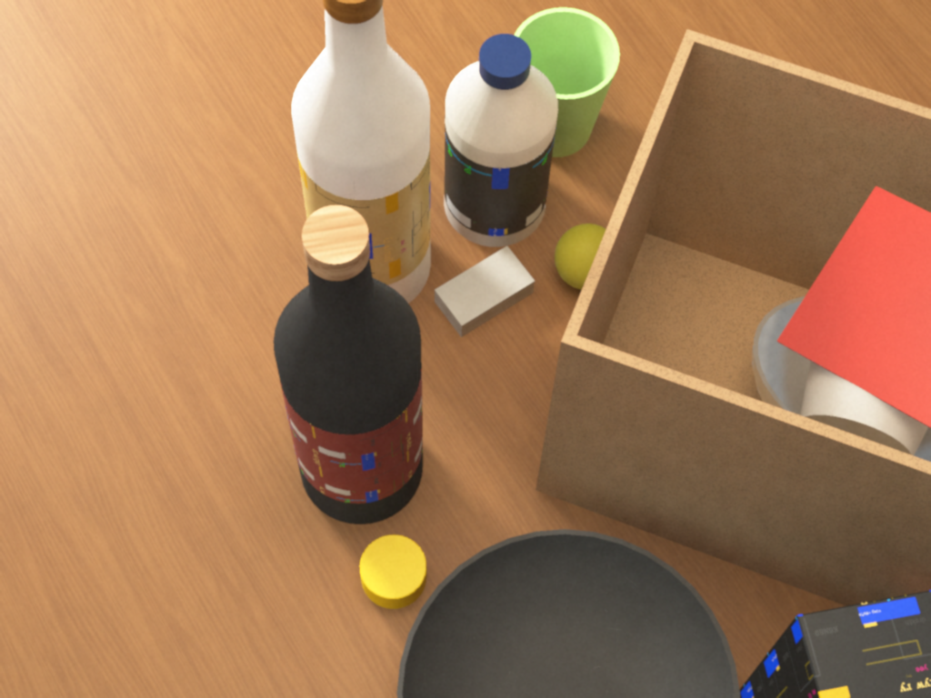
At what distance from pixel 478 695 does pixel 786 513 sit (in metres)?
0.21

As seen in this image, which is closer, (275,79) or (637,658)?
(637,658)

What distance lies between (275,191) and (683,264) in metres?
0.28

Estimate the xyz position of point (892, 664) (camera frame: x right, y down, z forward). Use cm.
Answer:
(19.7, 14.6, 75.5)

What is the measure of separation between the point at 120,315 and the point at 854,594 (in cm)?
48.7

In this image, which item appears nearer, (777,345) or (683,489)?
(683,489)

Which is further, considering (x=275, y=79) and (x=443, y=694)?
(x=275, y=79)

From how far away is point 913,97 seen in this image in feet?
3.70

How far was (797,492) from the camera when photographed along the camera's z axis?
857 millimetres

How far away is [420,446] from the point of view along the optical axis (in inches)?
37.54

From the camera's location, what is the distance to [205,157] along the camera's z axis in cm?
109.8

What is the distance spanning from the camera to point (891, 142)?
2.926ft

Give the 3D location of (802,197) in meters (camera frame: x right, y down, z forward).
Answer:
(0.200, -0.090, 0.972)

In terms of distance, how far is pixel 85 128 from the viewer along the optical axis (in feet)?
3.63

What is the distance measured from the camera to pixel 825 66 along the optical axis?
113.7 centimetres

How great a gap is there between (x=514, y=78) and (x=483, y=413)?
0.714ft

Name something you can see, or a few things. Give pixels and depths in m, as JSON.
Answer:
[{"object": "cylinder", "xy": [393, 572], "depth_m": 0.958}]

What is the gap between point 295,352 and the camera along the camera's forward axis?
81.4 centimetres
